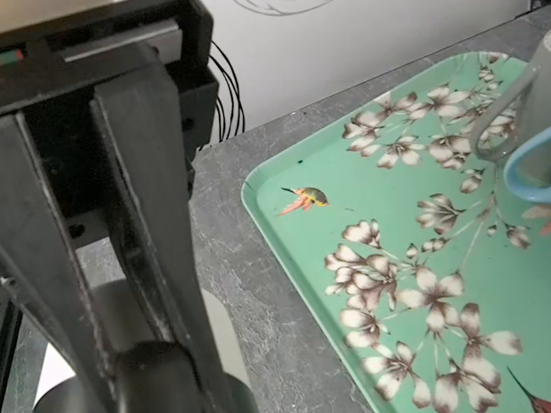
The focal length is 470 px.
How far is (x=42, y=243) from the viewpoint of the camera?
8.8cm

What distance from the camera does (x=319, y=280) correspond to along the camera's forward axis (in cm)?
43.7

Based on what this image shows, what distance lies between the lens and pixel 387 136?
0.54 m

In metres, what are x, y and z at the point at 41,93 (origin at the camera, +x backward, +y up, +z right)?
(-0.096, 0.024, -0.052)

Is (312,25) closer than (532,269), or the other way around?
(532,269)

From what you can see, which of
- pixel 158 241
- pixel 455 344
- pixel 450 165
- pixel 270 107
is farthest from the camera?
pixel 270 107

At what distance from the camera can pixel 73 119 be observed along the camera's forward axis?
4.21 inches

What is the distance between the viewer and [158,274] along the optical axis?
0.10 m

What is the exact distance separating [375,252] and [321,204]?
0.08 m

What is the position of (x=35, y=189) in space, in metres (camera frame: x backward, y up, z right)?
(-0.090, 0.003, -0.051)

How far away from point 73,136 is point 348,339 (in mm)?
320

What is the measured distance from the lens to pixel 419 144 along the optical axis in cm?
51.9

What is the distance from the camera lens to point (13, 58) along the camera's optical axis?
101 mm

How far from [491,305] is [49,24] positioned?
1.195 ft

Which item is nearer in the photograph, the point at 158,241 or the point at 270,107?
the point at 158,241

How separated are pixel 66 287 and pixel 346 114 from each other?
19.57 inches

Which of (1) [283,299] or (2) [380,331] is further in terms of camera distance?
(1) [283,299]

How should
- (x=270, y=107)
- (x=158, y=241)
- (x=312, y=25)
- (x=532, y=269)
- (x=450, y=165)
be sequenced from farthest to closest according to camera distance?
(x=270, y=107)
(x=312, y=25)
(x=450, y=165)
(x=532, y=269)
(x=158, y=241)

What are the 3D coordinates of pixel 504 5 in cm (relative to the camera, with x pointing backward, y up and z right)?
(-69.1, 24.2, 28.2)

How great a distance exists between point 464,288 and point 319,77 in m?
0.37

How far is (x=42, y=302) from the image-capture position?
0.09 metres

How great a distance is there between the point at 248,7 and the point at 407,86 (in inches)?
8.39

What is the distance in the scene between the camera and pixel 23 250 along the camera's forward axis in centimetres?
8.6
